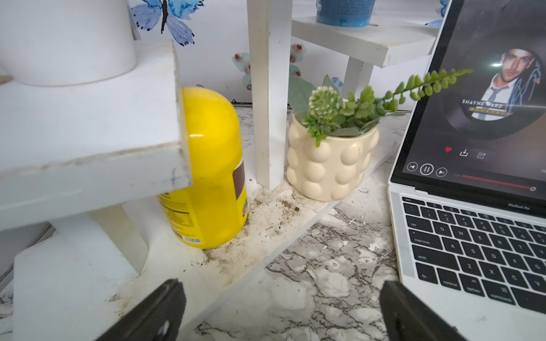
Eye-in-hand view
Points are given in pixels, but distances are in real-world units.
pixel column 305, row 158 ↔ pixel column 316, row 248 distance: 9.0 cm.
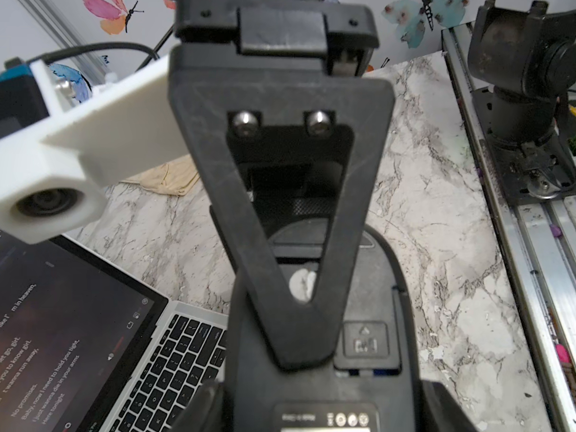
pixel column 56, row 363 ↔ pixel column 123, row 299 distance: 7.9 cm.
